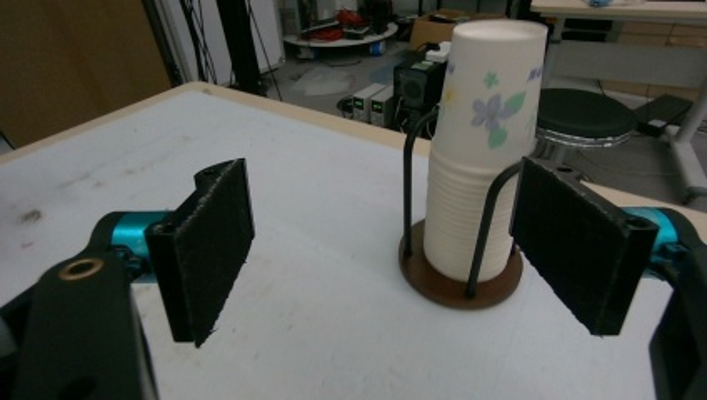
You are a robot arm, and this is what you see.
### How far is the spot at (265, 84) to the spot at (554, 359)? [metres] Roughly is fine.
2.61

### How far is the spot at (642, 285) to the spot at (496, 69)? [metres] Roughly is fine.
0.23

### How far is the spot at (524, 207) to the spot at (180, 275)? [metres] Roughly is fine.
0.09

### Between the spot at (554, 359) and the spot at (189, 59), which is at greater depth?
spot at (189, 59)

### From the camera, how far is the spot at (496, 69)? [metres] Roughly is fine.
0.20

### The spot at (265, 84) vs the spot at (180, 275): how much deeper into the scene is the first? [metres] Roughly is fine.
2.50

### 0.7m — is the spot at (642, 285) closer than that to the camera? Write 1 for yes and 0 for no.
1

